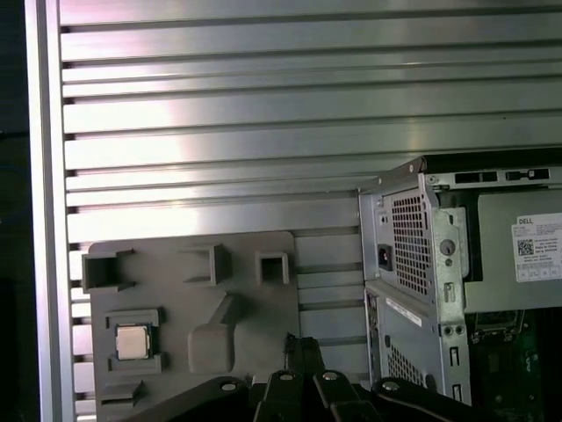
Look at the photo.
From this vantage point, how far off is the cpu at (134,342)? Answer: 35.1 cm
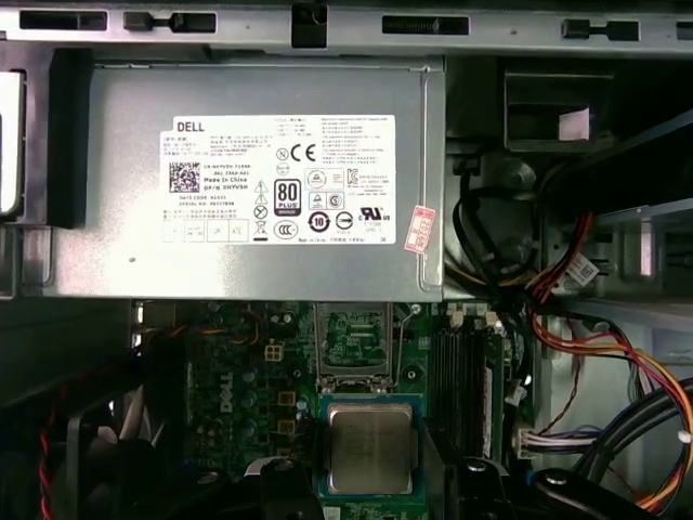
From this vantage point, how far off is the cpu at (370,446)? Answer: 15.2 cm
